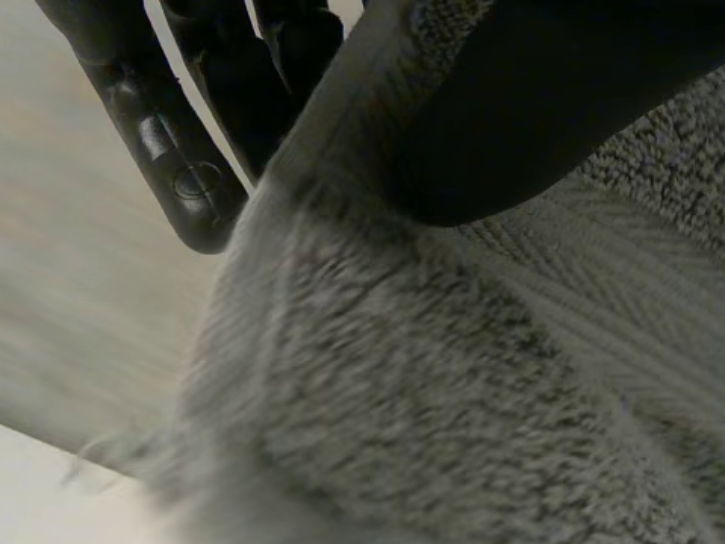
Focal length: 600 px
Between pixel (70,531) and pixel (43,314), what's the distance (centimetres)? 19.7 cm
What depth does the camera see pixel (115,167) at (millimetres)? 555 mm
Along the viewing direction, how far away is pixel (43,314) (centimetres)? 57.1 cm
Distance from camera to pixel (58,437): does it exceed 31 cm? yes
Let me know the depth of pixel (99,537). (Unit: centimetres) 51.9 cm
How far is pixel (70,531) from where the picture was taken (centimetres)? 51.1 cm
